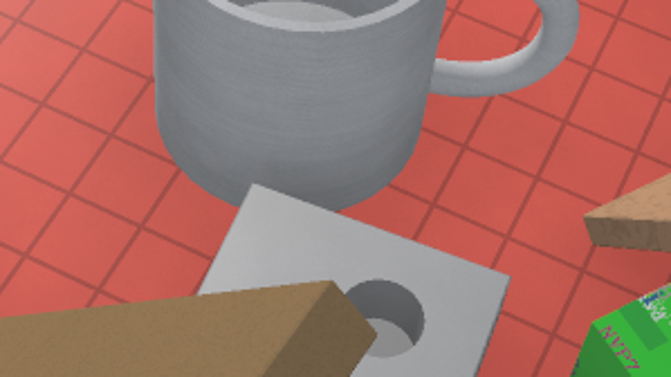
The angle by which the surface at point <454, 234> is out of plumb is 90°.
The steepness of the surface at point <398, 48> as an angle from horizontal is 90°.
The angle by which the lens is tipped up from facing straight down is 34°.
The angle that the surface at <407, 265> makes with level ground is 0°.
